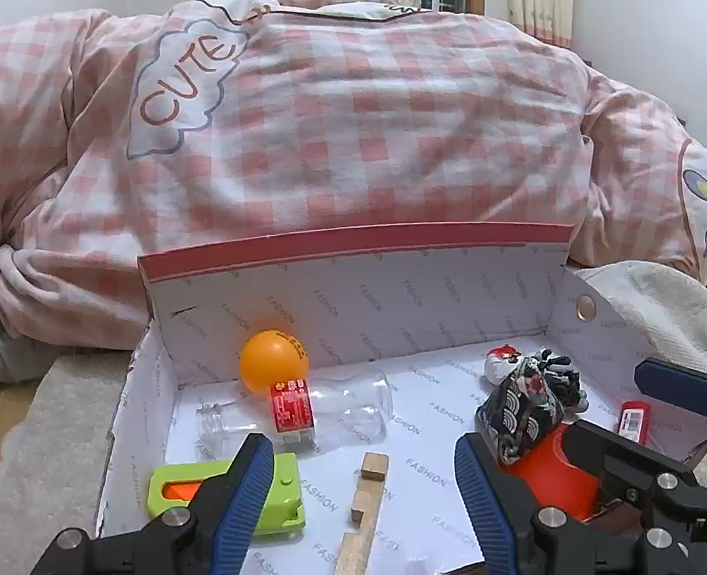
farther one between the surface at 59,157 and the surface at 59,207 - the surface at 59,157
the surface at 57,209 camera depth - 8.8 inches
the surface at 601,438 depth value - 4.2 inches
